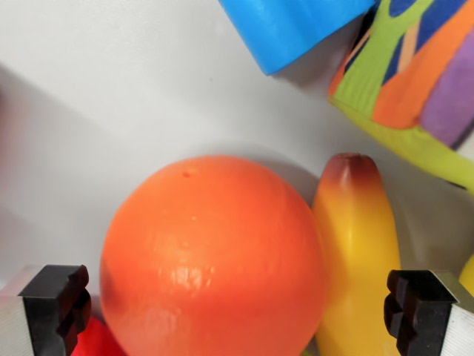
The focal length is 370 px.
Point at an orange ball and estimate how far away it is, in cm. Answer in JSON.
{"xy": [212, 270], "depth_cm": 9.2}
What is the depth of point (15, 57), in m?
0.141
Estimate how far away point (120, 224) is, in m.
0.107
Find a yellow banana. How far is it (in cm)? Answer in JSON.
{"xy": [352, 213], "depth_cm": 12.9}
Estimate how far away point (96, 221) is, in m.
0.160
